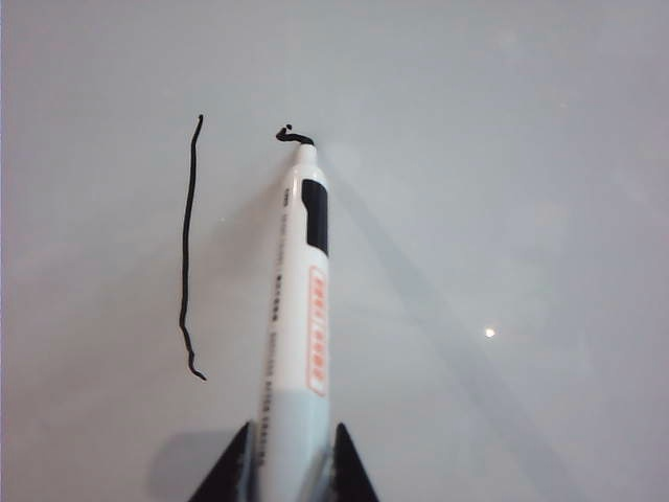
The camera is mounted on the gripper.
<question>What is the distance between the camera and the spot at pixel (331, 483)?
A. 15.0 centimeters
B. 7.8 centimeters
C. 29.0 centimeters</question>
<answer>B</answer>
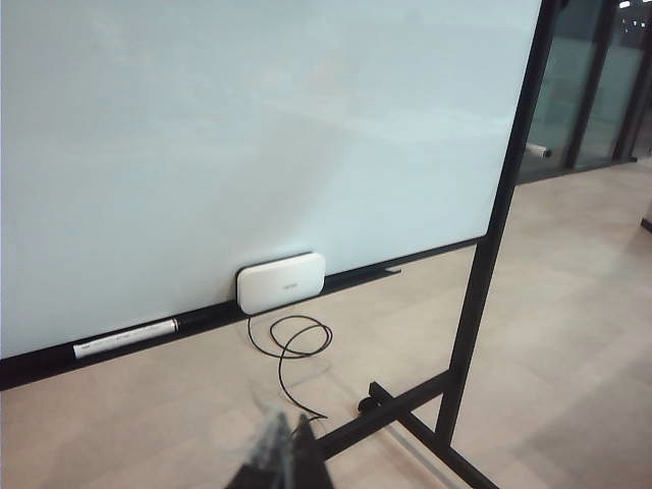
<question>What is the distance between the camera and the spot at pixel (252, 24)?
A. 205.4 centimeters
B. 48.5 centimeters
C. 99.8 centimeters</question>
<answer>B</answer>
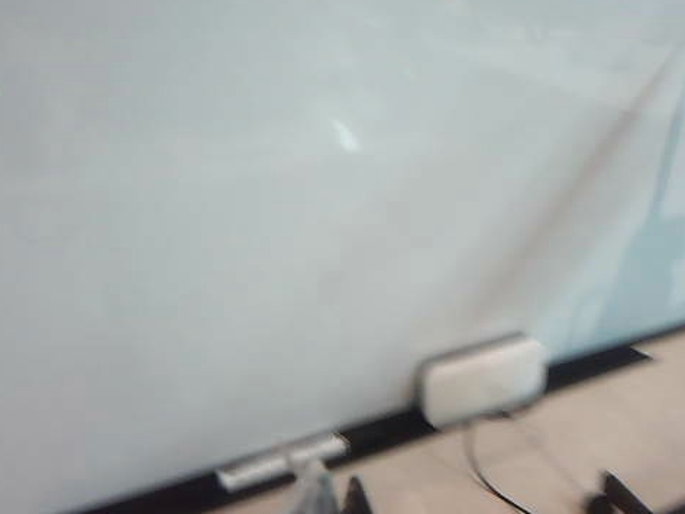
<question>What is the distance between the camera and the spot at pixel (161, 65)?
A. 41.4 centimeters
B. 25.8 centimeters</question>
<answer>A</answer>
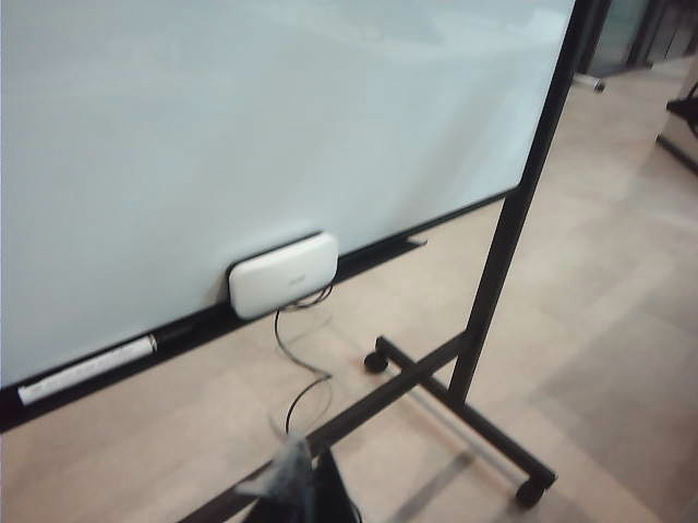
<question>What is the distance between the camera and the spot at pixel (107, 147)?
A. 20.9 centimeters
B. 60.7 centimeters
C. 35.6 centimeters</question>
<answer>C</answer>
